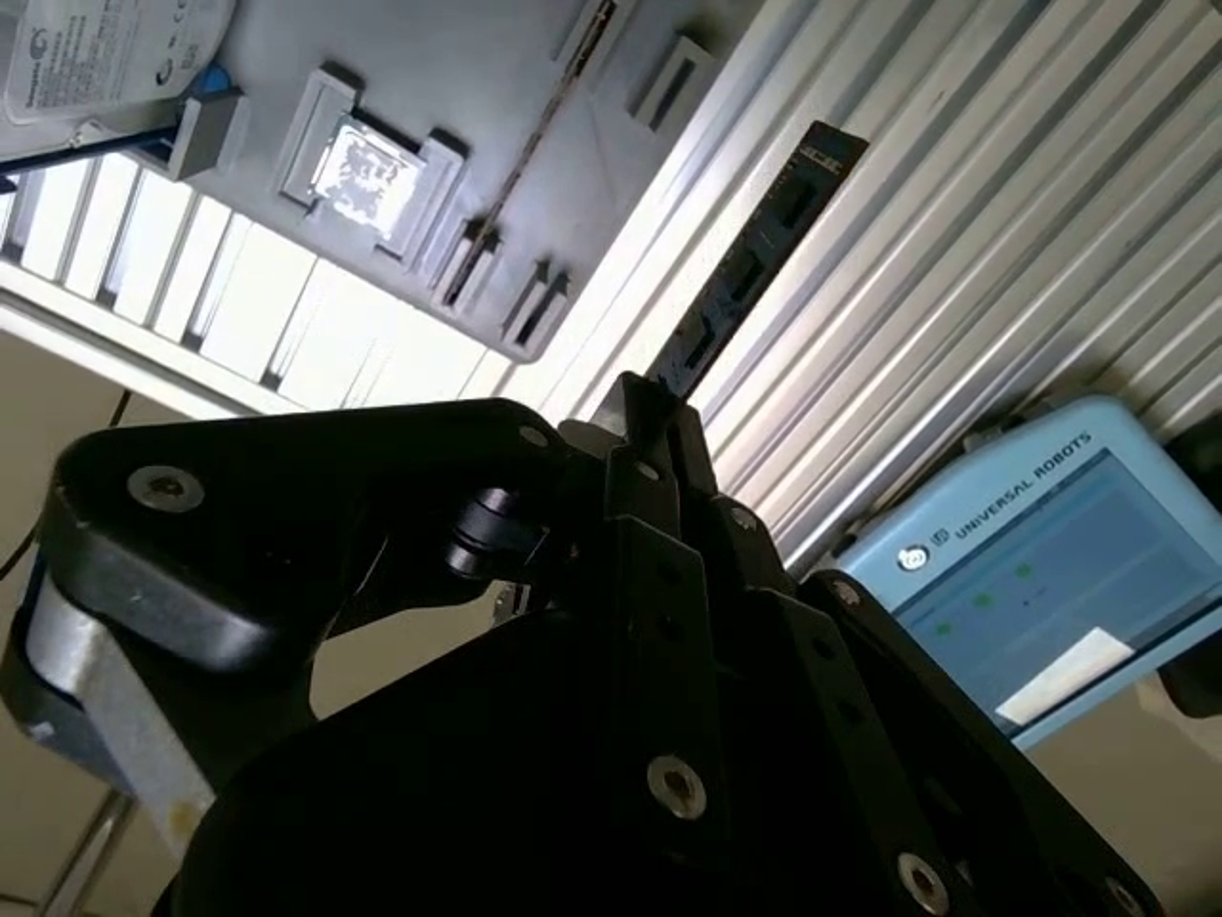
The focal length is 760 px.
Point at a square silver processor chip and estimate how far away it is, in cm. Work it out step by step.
Location: (367, 172)
Edge pixels: (323, 155), (410, 198)
Apparent size = sqrt((410 - 323)^2 + (198 - 155)^2) = 97 px
Actual size ≈ 3.8 cm
Depth = focal length * actual size / apparent size = 760 * 3.8 / 97 = 29.8 cm
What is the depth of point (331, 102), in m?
0.295
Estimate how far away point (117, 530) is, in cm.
6.7
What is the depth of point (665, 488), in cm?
11.6
